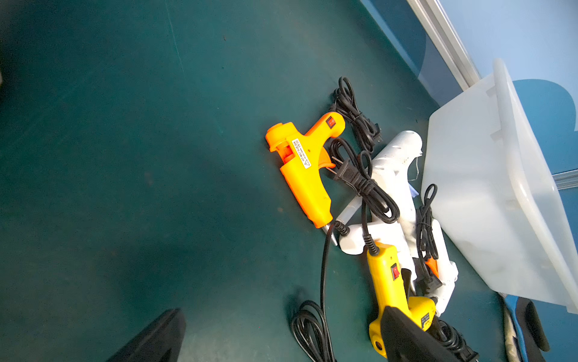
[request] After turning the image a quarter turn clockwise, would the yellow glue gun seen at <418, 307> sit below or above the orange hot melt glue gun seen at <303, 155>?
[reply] below
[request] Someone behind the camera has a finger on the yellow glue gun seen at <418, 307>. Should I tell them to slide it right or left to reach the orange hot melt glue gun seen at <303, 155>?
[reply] left
